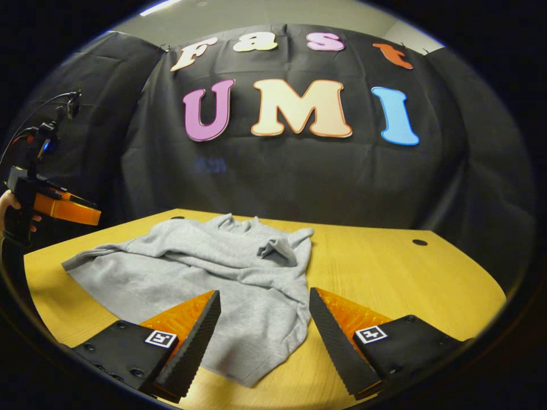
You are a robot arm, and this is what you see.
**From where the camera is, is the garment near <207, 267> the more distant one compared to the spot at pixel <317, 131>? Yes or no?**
no

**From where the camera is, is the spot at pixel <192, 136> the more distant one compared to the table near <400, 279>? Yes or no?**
yes

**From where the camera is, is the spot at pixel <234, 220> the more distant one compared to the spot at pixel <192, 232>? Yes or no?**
yes

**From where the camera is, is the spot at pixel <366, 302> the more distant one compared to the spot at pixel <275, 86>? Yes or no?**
no

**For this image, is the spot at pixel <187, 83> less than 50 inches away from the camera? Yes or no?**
yes

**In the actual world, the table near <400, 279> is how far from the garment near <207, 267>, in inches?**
approximately 14.3 inches

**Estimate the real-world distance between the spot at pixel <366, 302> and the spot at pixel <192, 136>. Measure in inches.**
approximately 34.3 inches

